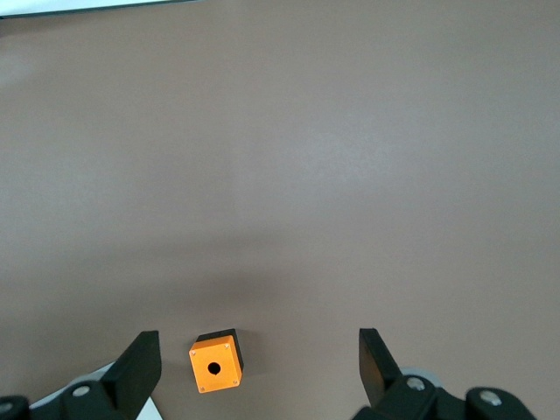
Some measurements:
Distance of the spot at pixel <246, 25> relative to the spot at pixel <73, 220> in centimetres? Digits only.
48.1
What distance is the spot at pixel <460, 270> from the camera at in centimetres? Digits only.
61.8
Compute the depth of the spot at pixel <32, 268> in camera coordinates. Report lengths in centimetres. Digits only.
64.2
